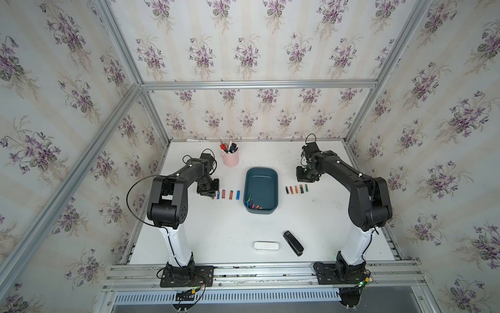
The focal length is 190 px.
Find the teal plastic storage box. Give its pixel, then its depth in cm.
(263, 186), 100.0 cm
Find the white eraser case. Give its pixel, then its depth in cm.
(257, 245), 79.8 cm
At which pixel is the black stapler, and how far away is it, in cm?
(296, 247), 78.6 cm
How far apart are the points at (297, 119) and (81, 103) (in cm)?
100.4
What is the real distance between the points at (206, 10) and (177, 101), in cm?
46.3
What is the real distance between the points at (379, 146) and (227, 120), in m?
0.854
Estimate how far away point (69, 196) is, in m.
0.558
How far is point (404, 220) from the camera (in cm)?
86.4
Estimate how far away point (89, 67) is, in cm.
67.9
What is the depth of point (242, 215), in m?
0.913
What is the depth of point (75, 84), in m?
0.628
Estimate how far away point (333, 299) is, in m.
0.707
